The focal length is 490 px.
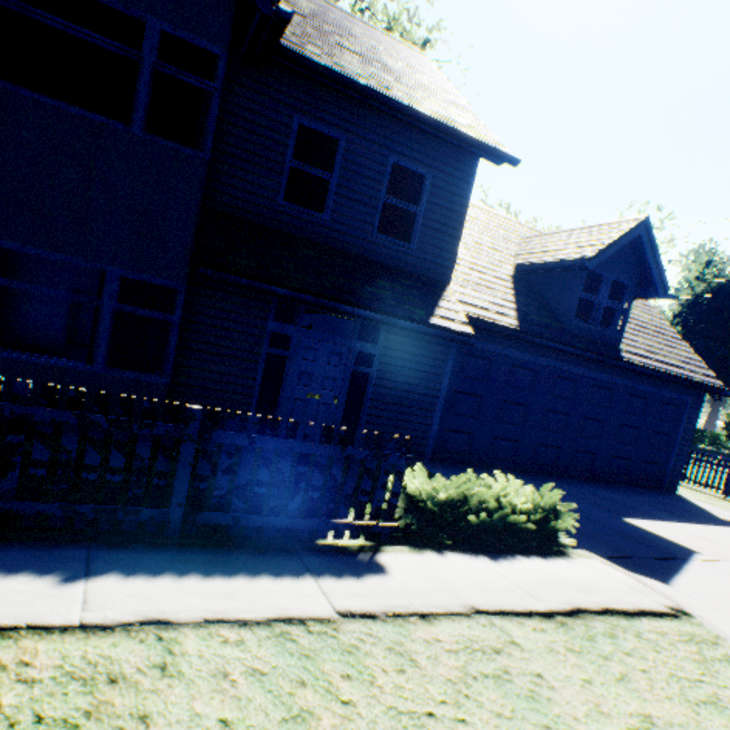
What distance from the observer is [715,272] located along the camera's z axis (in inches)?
2289

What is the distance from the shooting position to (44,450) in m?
3.98

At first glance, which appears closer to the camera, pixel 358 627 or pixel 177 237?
pixel 358 627

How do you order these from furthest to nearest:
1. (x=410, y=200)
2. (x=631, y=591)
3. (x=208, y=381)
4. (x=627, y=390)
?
(x=627, y=390)
(x=410, y=200)
(x=208, y=381)
(x=631, y=591)

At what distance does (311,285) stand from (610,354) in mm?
8770

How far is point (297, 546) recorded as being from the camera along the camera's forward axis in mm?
4725

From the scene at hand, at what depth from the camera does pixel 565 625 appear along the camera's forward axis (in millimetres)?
4326

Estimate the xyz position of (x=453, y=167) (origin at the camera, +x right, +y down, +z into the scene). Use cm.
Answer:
(187, -412, 1099)

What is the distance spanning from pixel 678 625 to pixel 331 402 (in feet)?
22.8

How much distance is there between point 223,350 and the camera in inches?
366

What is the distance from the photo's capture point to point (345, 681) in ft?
9.44

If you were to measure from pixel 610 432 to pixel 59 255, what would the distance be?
13749 millimetres

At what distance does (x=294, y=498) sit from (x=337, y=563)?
2.66 feet

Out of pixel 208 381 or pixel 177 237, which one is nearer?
pixel 177 237

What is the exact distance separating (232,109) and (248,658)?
8.86m

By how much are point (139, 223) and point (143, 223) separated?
0.14ft

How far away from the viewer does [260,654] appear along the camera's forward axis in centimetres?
294

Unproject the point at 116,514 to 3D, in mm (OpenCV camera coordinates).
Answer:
(-2211, 1338, 4227)

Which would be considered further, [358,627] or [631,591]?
[631,591]

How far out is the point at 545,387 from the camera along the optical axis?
42.3ft

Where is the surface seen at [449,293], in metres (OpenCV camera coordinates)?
(1.82, -1.51, 11.00)

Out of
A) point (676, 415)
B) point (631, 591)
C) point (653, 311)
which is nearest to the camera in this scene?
point (631, 591)

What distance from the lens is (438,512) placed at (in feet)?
19.3
